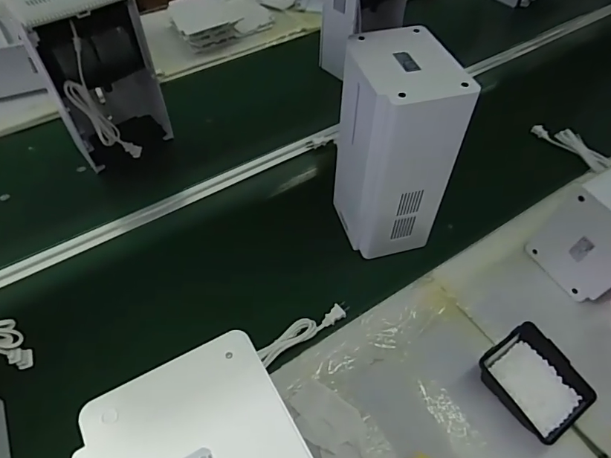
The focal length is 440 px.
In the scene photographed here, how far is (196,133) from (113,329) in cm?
47.6

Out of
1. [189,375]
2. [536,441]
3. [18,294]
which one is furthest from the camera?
[18,294]

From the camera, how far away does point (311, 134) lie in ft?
3.37

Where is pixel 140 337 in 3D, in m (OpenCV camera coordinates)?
(-0.348, 0.229, 0.937)

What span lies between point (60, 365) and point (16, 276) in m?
0.19

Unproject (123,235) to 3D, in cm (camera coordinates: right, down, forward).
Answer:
(-37.5, 1.3, 91.8)

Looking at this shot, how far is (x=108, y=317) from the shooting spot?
0.92 metres

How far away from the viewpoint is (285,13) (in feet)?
4.63

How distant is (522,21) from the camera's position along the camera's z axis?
1.51m

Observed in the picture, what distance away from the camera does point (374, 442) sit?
0.64m

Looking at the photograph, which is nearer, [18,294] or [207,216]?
[18,294]

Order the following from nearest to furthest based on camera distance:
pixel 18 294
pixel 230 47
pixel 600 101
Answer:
pixel 18 294 → pixel 600 101 → pixel 230 47

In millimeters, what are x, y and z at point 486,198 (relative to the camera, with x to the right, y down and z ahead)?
(489, -83, 1202)

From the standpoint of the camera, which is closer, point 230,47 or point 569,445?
point 569,445

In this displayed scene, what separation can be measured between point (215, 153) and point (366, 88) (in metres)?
0.50

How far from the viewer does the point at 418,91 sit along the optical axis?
0.60 metres

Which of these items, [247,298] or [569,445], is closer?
[569,445]

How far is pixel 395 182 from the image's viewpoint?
2.279ft

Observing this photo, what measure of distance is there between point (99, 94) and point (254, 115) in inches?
14.69

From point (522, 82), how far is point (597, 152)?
0.830 feet

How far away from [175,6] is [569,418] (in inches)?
52.38

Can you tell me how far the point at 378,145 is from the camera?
649 millimetres

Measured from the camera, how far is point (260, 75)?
108.6 centimetres
